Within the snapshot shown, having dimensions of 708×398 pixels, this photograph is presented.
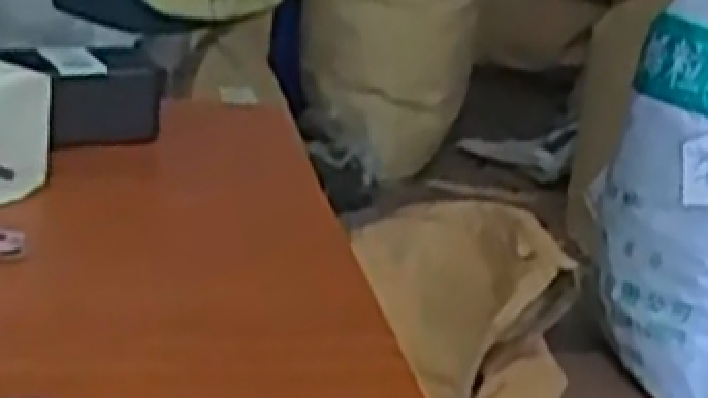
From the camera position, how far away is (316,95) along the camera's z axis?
2.142 m

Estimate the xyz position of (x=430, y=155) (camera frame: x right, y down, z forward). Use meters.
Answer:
(0.136, -0.077, 2.369)

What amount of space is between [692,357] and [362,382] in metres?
1.149

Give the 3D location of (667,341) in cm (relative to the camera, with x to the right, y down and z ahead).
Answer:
(39.4, 17.9, 166.8)

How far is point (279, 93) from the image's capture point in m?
2.081

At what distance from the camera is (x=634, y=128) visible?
1629mm

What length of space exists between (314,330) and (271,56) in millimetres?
1459

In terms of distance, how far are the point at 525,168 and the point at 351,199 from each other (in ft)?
1.271

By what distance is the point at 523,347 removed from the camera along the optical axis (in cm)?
137.6

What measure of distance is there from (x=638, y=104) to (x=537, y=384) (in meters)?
0.431

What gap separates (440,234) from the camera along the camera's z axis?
54.30 inches

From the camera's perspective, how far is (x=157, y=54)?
119.7 cm

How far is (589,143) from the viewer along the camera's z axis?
7.419ft

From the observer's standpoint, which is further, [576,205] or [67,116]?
[576,205]

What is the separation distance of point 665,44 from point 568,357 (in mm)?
416

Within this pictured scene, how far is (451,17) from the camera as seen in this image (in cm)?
228.6

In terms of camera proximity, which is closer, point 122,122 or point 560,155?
point 122,122

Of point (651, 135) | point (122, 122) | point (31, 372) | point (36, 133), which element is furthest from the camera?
point (651, 135)

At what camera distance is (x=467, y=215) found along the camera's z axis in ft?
4.535

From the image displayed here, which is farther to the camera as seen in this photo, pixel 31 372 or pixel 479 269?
pixel 479 269

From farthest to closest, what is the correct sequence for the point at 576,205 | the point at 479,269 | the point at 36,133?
1. the point at 576,205
2. the point at 479,269
3. the point at 36,133

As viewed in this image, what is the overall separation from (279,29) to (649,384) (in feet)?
2.635

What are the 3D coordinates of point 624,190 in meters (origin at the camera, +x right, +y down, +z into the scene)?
(0.344, -0.010, 1.694)
